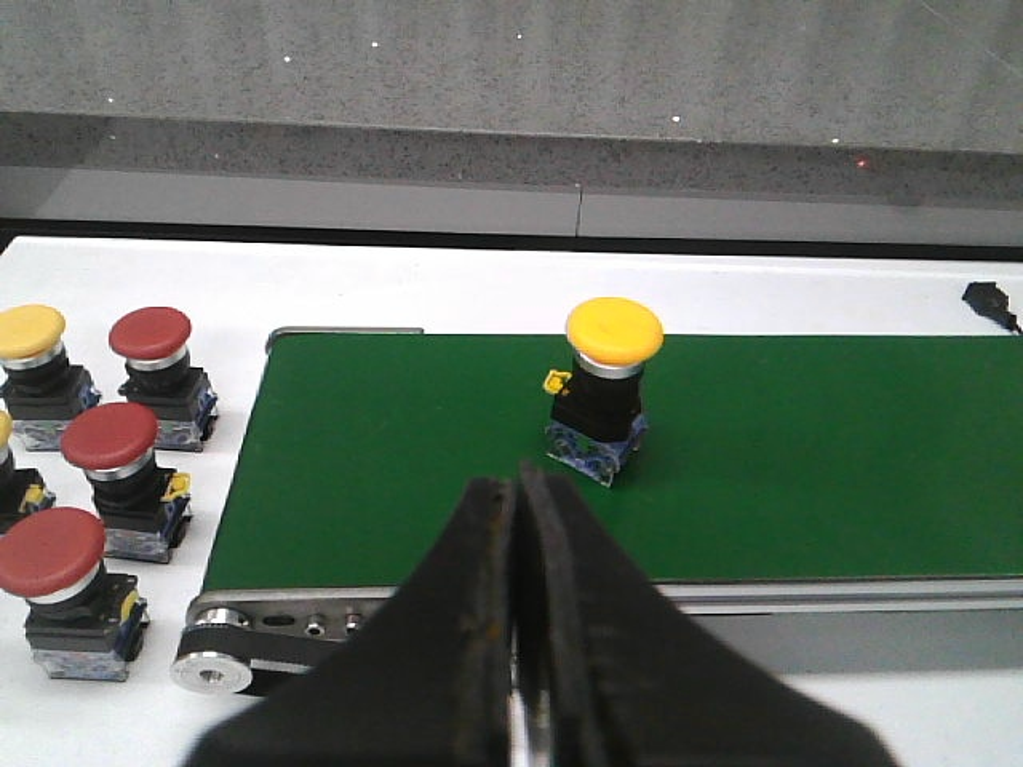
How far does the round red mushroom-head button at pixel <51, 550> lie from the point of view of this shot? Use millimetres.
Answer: Approximately 296 millimetres.
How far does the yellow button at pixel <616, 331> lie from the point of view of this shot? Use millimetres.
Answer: Approximately 302 millimetres.
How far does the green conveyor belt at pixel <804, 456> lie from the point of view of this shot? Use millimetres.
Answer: Approximately 355 millimetres.
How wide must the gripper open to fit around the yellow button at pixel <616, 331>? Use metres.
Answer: Maybe 0.037 metres.
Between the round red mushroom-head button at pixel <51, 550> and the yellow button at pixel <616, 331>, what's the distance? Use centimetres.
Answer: 22.8 centimetres
